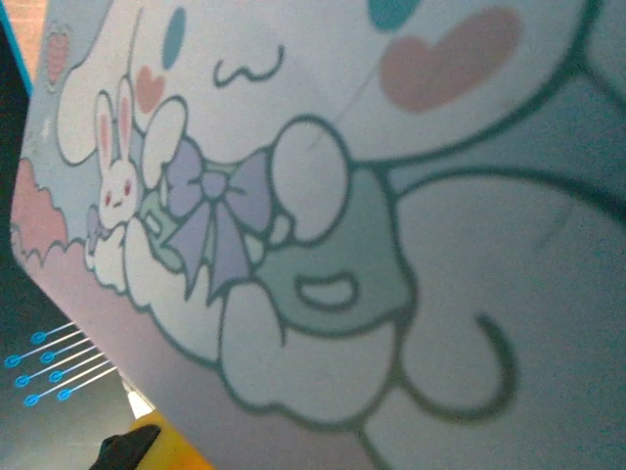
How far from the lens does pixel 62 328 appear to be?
0.60m

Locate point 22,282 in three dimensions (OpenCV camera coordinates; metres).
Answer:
(-0.426, 0.063, 0.551)

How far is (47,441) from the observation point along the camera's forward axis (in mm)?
606

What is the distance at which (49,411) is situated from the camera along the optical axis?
60.1cm

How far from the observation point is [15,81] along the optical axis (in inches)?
20.14

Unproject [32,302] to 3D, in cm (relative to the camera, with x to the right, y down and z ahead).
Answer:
(-41.9, 9.4, 56.4)

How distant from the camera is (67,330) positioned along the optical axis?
60.6cm

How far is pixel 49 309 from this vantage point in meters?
0.58

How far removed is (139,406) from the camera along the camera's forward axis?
68.1 centimetres

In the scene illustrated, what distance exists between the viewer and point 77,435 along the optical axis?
63.8 centimetres

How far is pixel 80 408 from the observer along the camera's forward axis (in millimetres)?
636
